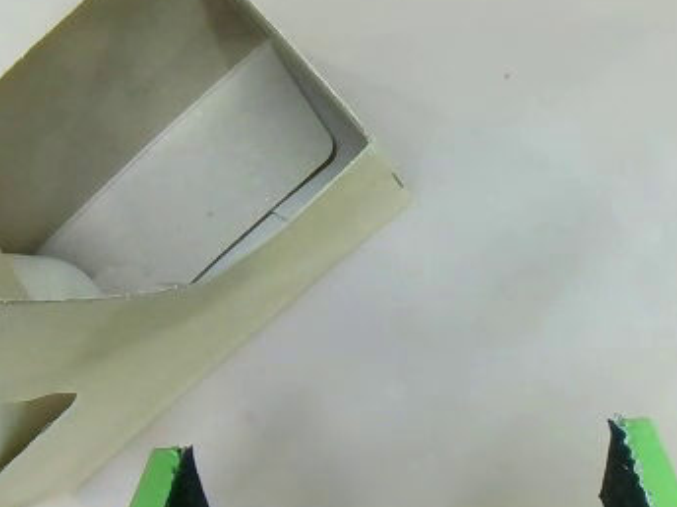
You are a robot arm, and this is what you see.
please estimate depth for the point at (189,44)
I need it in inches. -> Roughly 9.1 inches from the viewpoint.
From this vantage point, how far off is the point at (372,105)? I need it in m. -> I'd say 0.255 meters.
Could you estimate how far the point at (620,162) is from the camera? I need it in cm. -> It's 23.3 centimeters away.
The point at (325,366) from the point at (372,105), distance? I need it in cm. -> About 9.5 centimeters apart.
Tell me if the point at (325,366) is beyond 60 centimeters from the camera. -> nope
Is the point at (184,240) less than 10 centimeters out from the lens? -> nope
